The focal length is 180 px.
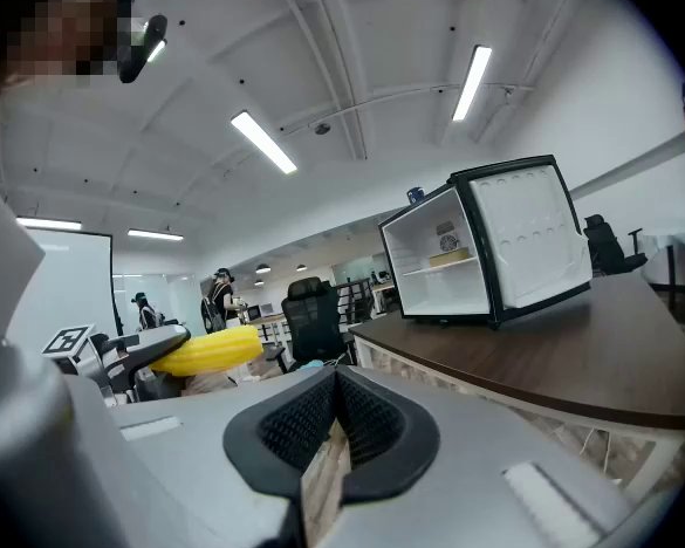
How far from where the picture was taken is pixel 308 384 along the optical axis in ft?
0.266

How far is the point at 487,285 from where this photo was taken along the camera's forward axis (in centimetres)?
46.7

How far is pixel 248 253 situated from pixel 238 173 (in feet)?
5.880

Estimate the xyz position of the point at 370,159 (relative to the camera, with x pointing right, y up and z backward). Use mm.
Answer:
(601, 2398, -3345)

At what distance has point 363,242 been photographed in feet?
15.163

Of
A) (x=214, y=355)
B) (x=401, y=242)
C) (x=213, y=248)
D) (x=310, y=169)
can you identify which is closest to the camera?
(x=214, y=355)

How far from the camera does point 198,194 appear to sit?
3133mm

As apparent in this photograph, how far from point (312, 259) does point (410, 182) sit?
10.161 feet

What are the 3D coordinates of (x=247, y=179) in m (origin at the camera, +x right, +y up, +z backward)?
(-2.008, 2.026, -3.250)

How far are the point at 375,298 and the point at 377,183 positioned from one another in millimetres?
2525

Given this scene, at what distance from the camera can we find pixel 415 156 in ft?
10.392

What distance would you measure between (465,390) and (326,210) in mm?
3632

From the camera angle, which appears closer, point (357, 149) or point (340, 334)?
point (340, 334)

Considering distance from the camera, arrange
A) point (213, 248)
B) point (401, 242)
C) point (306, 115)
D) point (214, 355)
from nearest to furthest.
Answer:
point (214, 355)
point (401, 242)
point (306, 115)
point (213, 248)

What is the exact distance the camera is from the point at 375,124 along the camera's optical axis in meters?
2.498

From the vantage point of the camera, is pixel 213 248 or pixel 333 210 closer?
pixel 333 210

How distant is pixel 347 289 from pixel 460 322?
3138mm

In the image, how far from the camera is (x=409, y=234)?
0.902 metres

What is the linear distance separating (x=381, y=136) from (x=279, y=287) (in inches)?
172.52

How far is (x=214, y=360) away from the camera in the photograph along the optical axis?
0.555ft

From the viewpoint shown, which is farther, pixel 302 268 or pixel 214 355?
pixel 302 268

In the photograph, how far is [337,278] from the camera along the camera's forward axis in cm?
479.2

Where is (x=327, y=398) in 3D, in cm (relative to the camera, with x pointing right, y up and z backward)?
(-0.8, -7.3, -9.0)
